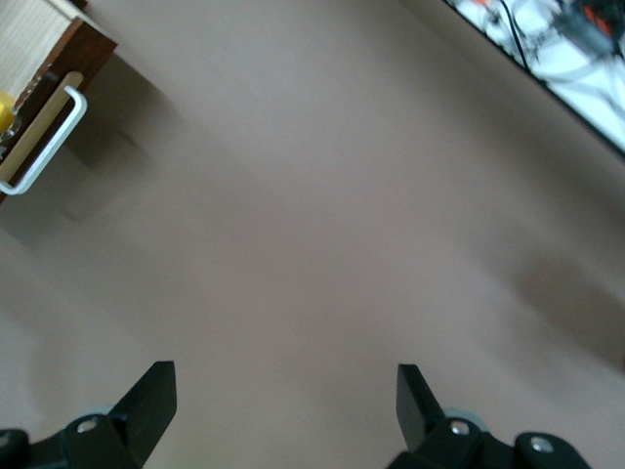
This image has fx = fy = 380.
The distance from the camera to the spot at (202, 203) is 63.3 centimeters.
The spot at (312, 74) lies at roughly 60.3 centimeters from the camera.
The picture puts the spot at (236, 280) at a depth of 64.1 centimeters.
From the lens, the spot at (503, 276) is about 61.1 centimeters away.
